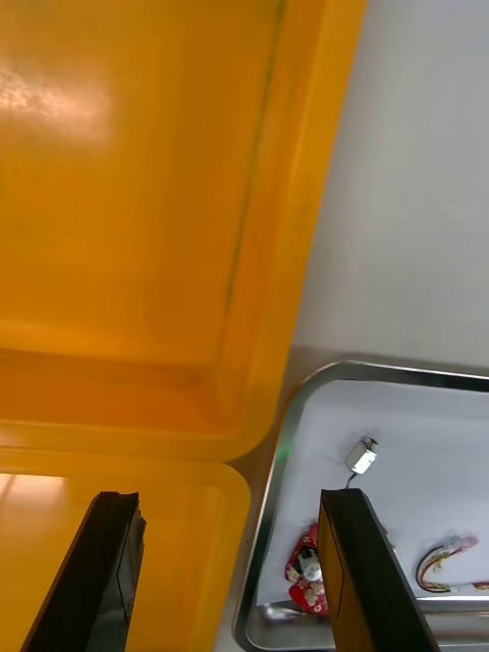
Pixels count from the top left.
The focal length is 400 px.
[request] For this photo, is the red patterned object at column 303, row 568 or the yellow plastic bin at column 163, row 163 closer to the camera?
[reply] the yellow plastic bin
